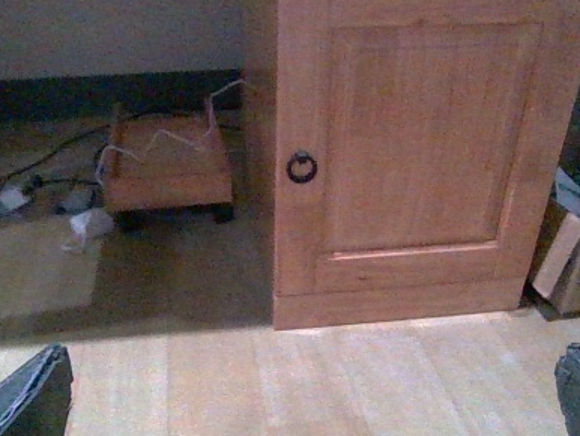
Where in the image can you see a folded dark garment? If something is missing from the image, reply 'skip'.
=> skip
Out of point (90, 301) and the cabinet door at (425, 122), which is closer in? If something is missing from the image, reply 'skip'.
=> the cabinet door at (425, 122)
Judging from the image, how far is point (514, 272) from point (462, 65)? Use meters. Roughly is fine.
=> about 0.35 m
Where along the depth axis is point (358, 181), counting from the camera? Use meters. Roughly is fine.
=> about 0.83 m
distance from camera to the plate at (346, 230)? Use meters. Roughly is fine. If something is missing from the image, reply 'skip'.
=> skip
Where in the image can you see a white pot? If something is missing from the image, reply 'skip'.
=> skip
